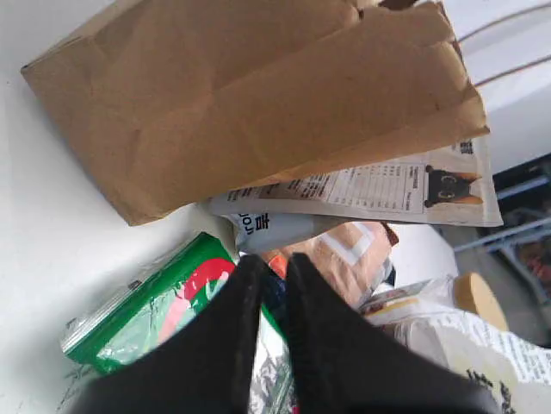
The scene depth at the green seaweed snack bag at [155, 301] is 288 millimeters.
The z-distance from the camera to point [92, 323] is 258 millimeters.
The camera is separated from point [65, 164] by 310 millimeters.
The estimated depth of point [319, 148] from the camera is 206 millimeters.
The distance from the camera to point [117, 158] is 287 millimeters.
